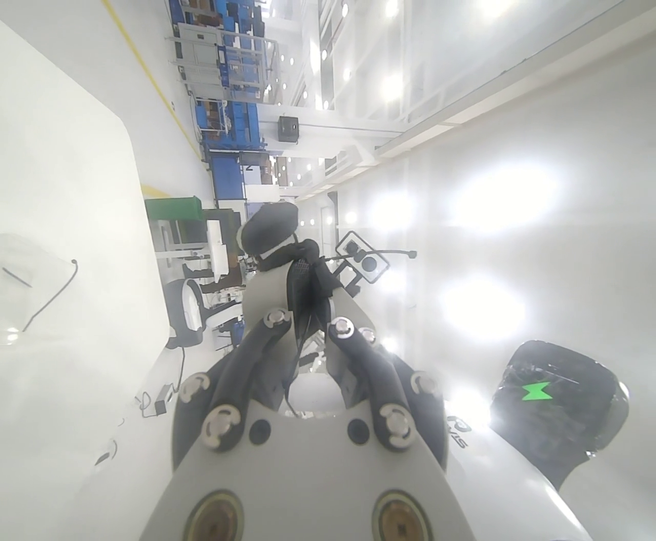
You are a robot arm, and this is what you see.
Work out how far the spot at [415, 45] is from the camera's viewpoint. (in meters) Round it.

3.89 m

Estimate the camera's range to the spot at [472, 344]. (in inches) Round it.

151 in

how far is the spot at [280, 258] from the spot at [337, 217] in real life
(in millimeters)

7513 mm

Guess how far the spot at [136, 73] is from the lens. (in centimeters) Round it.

238 cm

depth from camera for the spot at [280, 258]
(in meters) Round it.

0.12 m

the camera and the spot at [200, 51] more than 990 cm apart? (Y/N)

N

